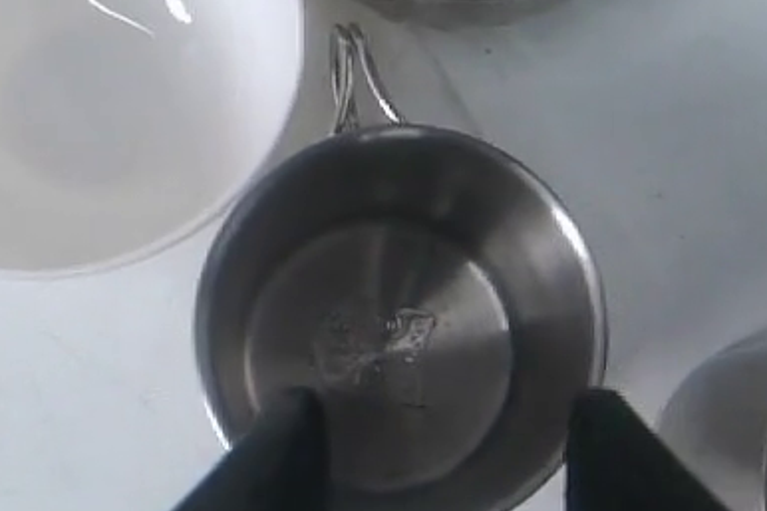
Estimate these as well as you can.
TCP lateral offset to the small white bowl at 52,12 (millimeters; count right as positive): -110
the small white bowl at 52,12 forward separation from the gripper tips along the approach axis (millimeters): 176
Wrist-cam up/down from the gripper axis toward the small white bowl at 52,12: up
